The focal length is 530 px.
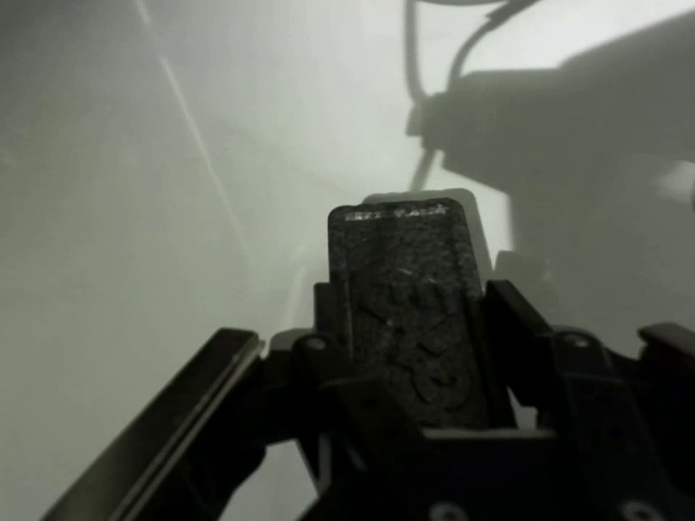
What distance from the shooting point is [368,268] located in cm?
16.4

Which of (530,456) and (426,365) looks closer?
(530,456)

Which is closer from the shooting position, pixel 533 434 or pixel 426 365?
pixel 533 434

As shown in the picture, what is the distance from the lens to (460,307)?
157mm

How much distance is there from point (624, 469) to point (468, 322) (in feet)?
0.251

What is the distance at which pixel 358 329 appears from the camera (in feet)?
0.498

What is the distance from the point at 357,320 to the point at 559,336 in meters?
0.053

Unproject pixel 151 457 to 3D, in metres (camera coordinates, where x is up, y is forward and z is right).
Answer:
(-0.032, 0.085, -0.032)

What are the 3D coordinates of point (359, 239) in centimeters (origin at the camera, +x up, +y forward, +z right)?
(0.7, 17.0, 0.4)

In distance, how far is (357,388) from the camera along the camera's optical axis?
0.324 ft

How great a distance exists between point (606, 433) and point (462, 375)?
0.184 feet

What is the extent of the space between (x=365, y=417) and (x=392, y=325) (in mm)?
63

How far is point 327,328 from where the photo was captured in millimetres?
136

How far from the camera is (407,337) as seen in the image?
5.93 inches

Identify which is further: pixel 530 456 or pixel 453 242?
pixel 453 242

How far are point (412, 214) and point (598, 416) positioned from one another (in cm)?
9.5

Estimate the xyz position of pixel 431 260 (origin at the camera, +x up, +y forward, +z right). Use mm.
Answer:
(0, 166, 26)

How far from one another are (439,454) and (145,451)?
0.048 metres

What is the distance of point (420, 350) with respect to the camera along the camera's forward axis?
149 millimetres

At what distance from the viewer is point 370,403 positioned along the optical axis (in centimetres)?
9.5

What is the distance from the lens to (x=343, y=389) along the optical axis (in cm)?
9.8
